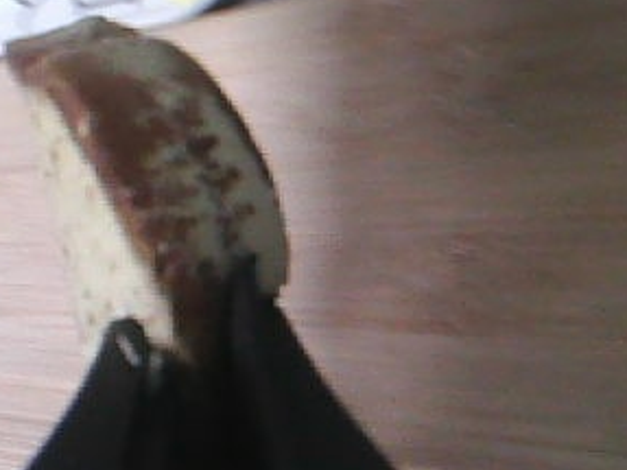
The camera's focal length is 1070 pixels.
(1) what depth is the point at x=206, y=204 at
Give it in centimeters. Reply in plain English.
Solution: The range from the camera to the point at x=206, y=204 is 11.2 cm.
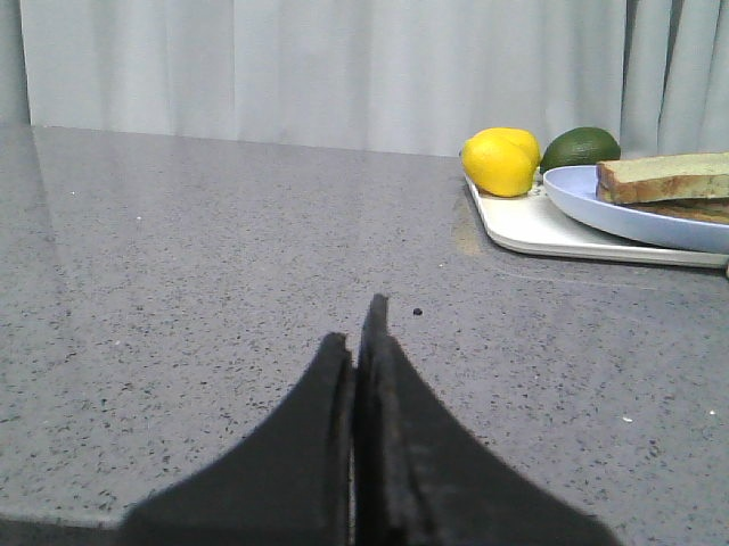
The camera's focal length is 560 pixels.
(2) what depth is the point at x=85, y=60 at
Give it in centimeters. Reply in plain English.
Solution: The range from the camera to the point at x=85, y=60 is 75.9 cm.
